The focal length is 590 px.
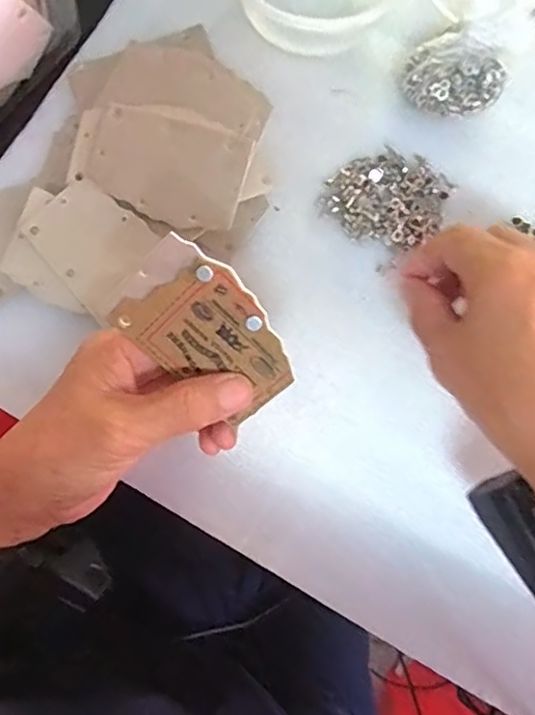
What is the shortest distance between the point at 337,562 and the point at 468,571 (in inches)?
2.74

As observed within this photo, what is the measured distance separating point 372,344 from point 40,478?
0.626 ft

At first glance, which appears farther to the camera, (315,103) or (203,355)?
(315,103)

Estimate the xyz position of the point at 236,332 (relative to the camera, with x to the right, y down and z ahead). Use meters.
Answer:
(-0.014, -0.011, 0.264)

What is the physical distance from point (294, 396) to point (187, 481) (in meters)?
0.08

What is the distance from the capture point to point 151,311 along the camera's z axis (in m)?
0.26

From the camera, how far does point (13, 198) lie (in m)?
0.34

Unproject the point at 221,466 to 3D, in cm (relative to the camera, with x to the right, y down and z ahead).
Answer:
(-2.6, 6.1, 32.9)

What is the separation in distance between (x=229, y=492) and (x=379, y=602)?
10.0 centimetres

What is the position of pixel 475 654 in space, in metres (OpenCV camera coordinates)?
(0.110, 0.158, 0.313)

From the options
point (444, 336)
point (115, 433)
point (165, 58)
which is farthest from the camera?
point (165, 58)

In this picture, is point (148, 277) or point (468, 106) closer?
point (148, 277)

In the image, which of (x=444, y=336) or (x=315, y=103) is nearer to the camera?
(x=444, y=336)

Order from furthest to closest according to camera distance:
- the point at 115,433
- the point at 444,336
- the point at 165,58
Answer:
1. the point at 165,58
2. the point at 444,336
3. the point at 115,433

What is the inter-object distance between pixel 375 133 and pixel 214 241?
123 mm

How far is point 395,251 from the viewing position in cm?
35.5

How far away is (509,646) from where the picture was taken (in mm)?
310

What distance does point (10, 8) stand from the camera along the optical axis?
1.041ft

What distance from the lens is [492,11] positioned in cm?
34.6

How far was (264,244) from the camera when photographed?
35.4cm

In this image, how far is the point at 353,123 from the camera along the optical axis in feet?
1.25

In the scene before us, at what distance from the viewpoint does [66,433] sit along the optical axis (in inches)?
9.82

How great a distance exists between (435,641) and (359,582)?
50mm
